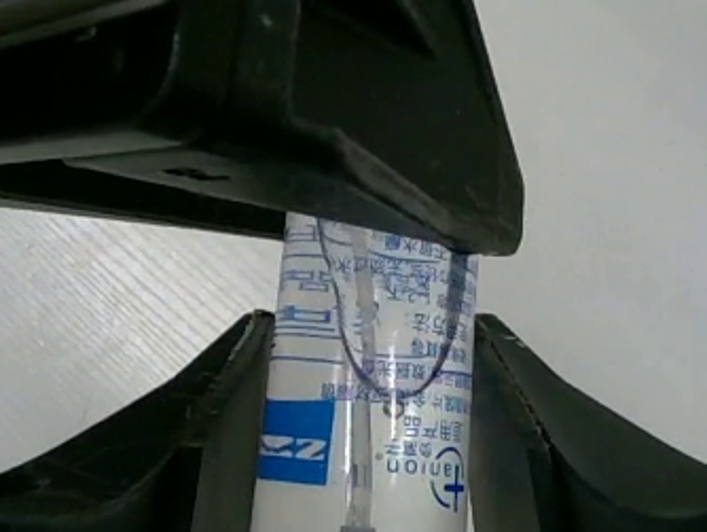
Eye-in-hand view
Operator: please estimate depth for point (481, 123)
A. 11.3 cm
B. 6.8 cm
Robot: A. 11.3 cm
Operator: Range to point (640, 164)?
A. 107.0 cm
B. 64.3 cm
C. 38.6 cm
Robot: C. 38.6 cm
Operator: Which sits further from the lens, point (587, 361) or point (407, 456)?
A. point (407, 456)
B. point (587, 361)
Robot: B. point (587, 361)
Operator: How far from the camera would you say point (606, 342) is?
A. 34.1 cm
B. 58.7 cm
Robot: A. 34.1 cm
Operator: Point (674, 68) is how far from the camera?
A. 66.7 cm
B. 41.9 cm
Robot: B. 41.9 cm
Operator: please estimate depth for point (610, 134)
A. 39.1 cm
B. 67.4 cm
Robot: A. 39.1 cm
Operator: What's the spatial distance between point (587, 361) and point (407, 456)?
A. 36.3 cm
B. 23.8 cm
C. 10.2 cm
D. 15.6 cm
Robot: B. 23.8 cm
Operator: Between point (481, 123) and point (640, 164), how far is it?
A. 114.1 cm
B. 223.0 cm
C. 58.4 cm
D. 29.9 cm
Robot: D. 29.9 cm
